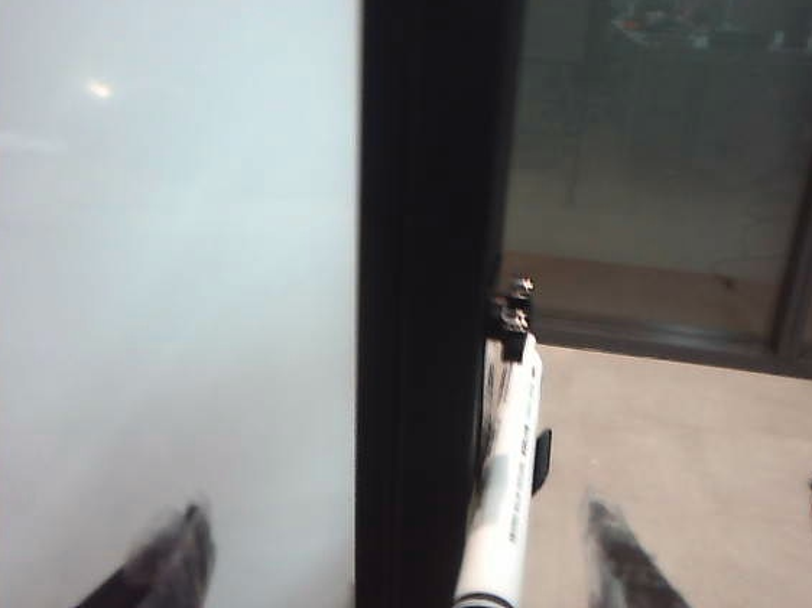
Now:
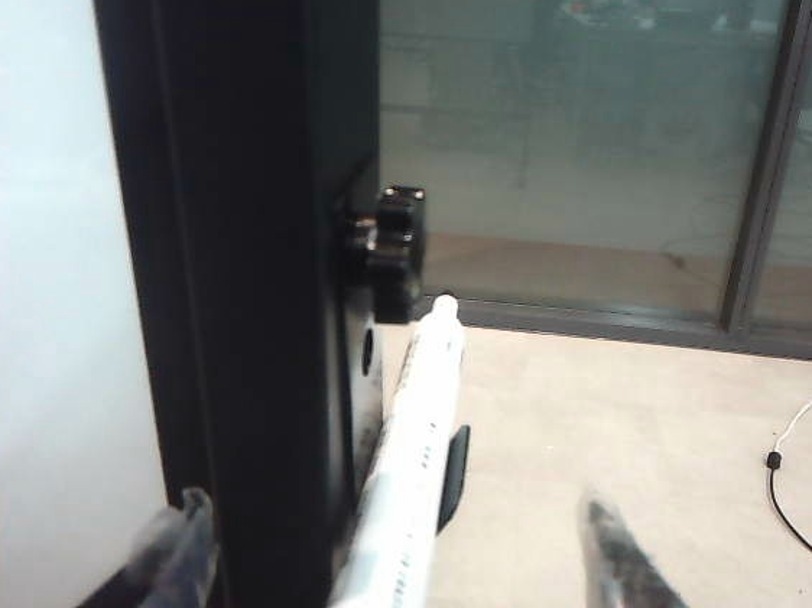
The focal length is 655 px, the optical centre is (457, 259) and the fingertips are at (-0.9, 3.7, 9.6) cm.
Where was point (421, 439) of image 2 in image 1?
[520, 435]
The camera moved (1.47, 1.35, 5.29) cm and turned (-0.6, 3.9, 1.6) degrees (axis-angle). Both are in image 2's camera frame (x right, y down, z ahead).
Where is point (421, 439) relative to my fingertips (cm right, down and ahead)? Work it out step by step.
Match in image 1: (520, 435)
Lens distortion: small
Corrected for the turn = (520, 435) rotated by (0.6, -3.9, -1.6) degrees = (480, 426)
Shift in x = 480 - 421 = 59 px
Pixels from centre = 480 - 457 = 23 px
Depth = (focal length * move right - pixels from centre * move ahead) / shift = (655 * 1.47 - 23 * 5.29) / 59 = (962.85 - 121.67) / 59 = 841.18 / 59 = 14.3 cm
Right of the camera = (x - centre x) * depth / focal length = (421 - 457) * 14.3 / 655 = -0.8 cm
Down from the camera = (y - centre y) * depth / focal length = (439 - 259) * 14.3 / 655 = 3.9 cm
From the fingertips = (right, down, depth) - fingertips = (-0.8, 3.9, 14.3) - (-0.9, 3.7, 9.6) = (0.1, 0.2, 4.7) cm
Between the fingers? no
